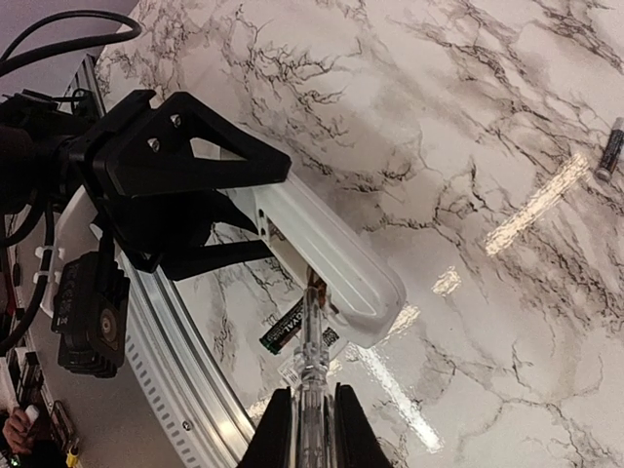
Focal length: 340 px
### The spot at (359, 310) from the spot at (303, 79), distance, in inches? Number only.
7.6

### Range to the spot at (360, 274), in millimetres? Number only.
121

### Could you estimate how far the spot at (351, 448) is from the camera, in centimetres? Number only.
6.1

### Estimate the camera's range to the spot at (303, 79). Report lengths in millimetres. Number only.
244

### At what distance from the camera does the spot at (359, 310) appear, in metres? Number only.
0.121

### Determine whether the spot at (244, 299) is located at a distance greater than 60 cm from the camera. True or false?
False

